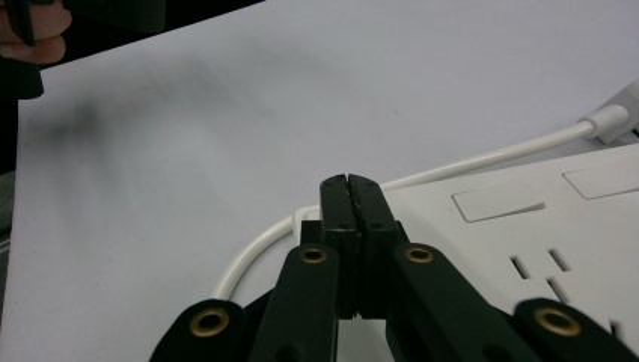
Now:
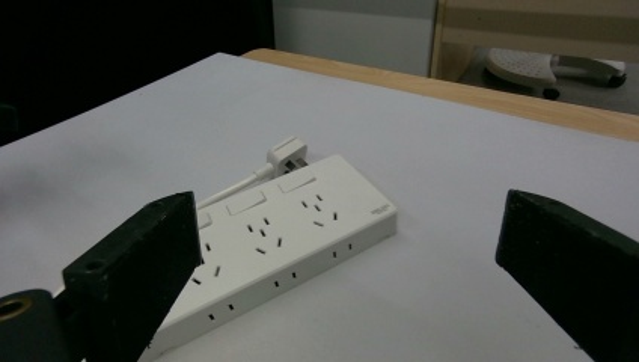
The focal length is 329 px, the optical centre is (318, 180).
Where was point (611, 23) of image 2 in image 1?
out of view
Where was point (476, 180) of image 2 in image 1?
out of view
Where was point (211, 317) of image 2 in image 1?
out of view
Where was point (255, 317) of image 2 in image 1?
out of view
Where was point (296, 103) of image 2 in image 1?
[576, 18]
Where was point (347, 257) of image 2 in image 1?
out of view
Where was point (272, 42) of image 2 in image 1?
out of view
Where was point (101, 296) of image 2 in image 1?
on the gripper
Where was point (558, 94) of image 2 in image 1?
out of view
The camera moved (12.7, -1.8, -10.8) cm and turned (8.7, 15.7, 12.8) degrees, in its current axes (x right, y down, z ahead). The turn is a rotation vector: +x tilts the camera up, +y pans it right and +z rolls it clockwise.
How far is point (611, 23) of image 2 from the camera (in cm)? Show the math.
In image 1: out of view, so can't triangulate
Depth ≈ 100.9 cm
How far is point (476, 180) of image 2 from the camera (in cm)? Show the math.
In image 1: out of view, so can't triangulate
Depth ≈ 28.5 cm
